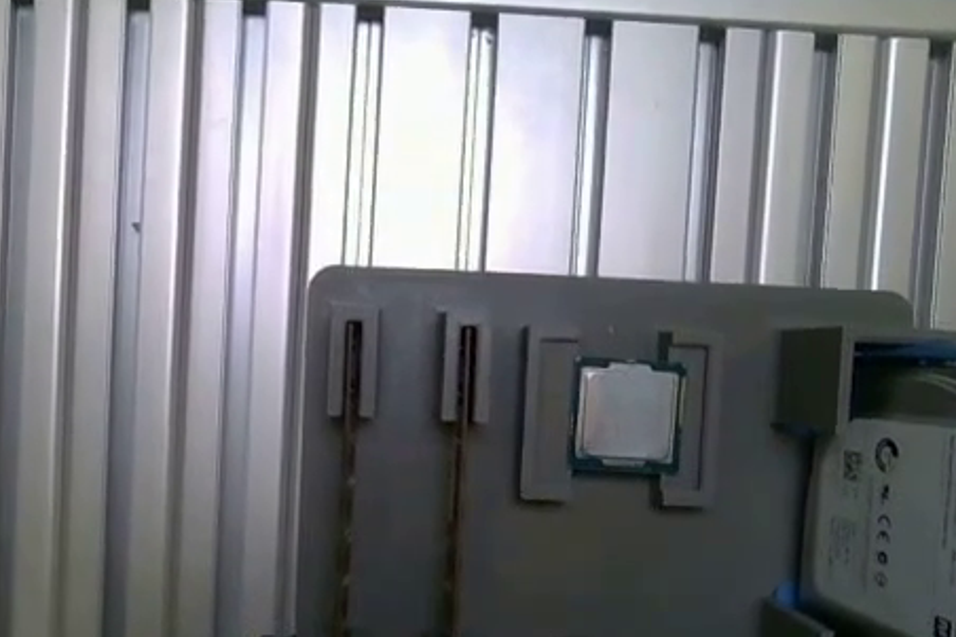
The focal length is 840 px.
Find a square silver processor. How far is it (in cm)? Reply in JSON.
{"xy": [629, 401], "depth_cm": 27.1}
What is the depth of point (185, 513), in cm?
29.3
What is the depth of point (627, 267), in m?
0.287
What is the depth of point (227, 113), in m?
0.287
